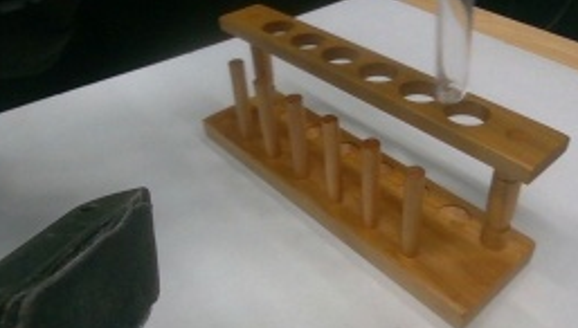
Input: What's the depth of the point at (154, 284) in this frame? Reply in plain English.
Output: In camera coordinates, the point at (154, 284) has a depth of 9.1 centimeters.
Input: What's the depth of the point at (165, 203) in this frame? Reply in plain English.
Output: In camera coordinates, the point at (165, 203) has a depth of 33.3 centimeters.
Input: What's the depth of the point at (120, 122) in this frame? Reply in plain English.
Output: In camera coordinates, the point at (120, 122) has a depth of 41.9 centimeters.
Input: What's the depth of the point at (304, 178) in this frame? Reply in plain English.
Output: In camera coordinates, the point at (304, 178) has a depth of 31.3 centimeters.
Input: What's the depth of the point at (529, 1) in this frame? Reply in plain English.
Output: In camera coordinates, the point at (529, 1) has a depth of 142.1 centimeters.
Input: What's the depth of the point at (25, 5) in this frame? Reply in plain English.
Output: In camera coordinates, the point at (25, 5) has a depth of 23.6 centimeters.
